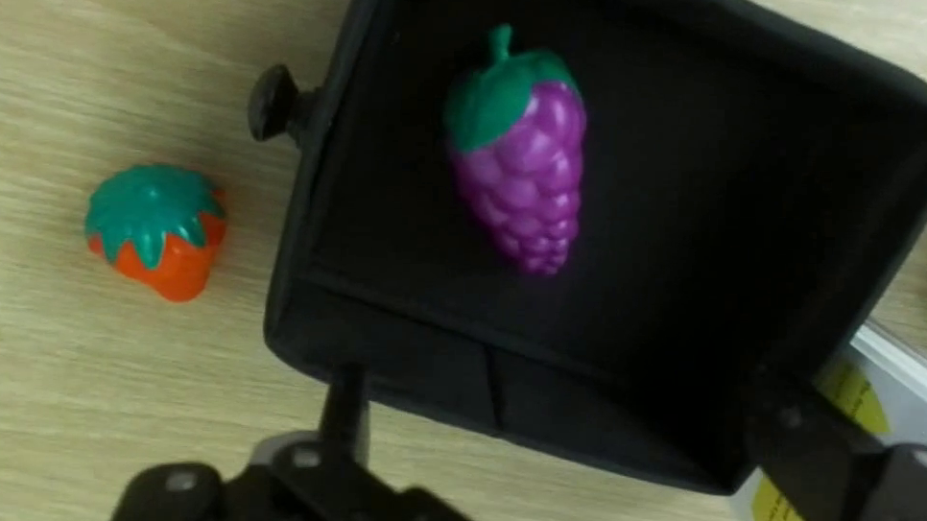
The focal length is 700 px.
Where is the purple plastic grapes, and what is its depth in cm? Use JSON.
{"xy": [527, 180], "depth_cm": 20.3}
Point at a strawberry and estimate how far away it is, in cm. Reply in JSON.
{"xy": [159, 233], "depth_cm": 22.1}
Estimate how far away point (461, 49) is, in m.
0.23
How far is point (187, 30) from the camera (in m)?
0.23
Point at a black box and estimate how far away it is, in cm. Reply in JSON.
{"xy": [393, 344], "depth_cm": 23.0}
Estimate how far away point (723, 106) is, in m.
0.24
